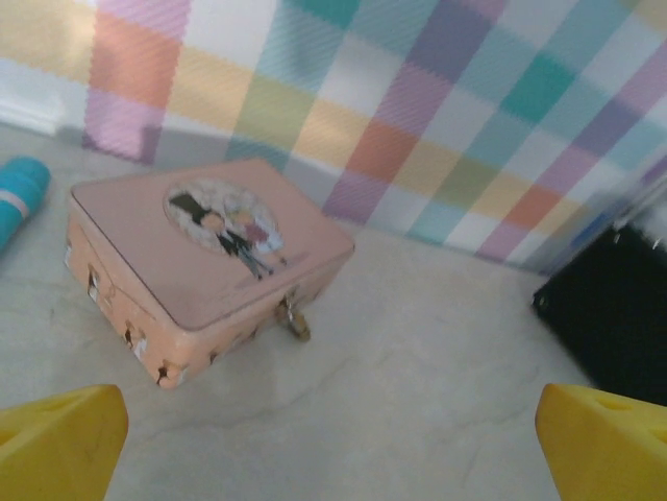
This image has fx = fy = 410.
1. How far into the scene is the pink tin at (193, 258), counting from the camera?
0.350 m
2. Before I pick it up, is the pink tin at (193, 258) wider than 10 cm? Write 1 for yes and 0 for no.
1
